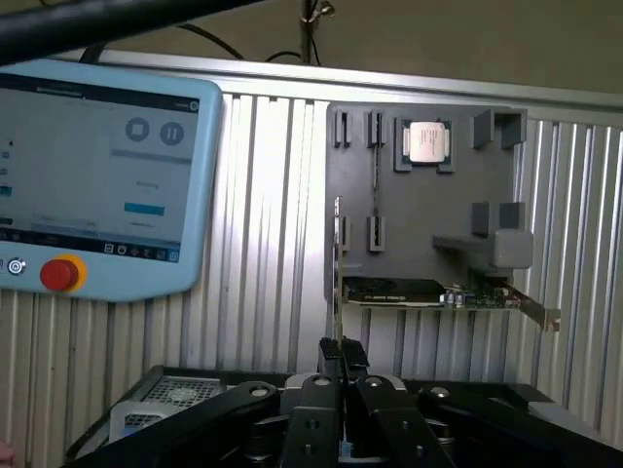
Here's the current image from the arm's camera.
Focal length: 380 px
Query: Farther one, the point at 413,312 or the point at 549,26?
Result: the point at 549,26
